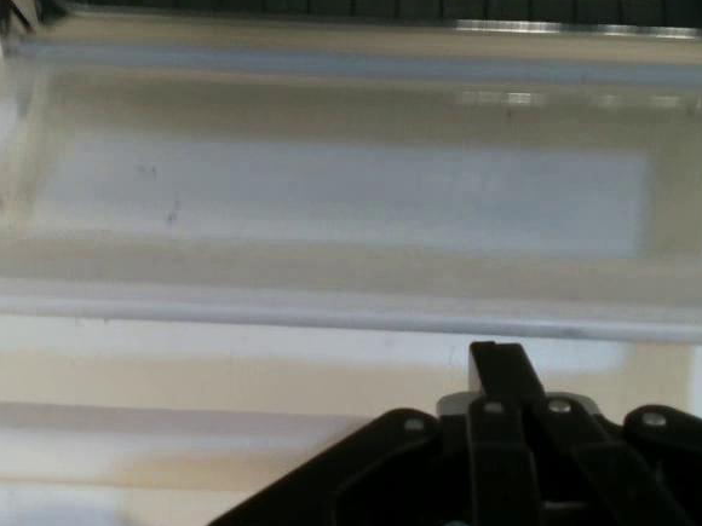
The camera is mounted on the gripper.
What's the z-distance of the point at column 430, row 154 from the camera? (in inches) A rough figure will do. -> 16 inches
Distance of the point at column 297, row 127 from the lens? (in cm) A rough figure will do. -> 42 centimetres
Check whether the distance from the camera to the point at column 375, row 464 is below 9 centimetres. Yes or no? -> no
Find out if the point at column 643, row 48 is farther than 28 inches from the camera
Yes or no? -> no
